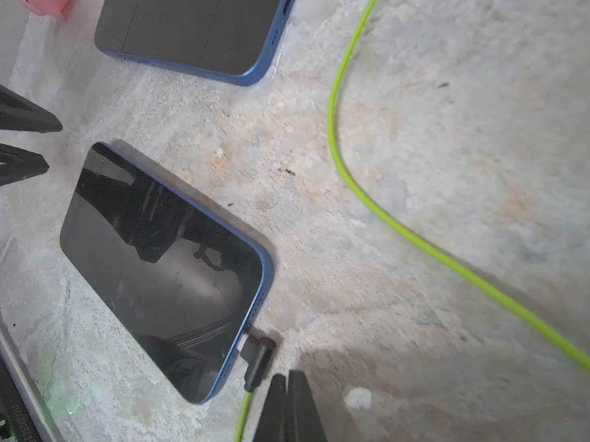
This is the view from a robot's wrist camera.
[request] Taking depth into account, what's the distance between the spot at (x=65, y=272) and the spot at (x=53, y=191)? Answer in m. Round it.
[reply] 0.07 metres
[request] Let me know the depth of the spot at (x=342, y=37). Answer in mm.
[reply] 114 millimetres
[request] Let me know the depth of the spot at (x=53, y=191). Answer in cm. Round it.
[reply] 21 centimetres
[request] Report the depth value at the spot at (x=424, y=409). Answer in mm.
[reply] 83 millimetres
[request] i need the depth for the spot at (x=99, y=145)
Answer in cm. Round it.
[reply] 17 centimetres
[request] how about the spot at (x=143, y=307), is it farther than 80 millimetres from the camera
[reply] Yes
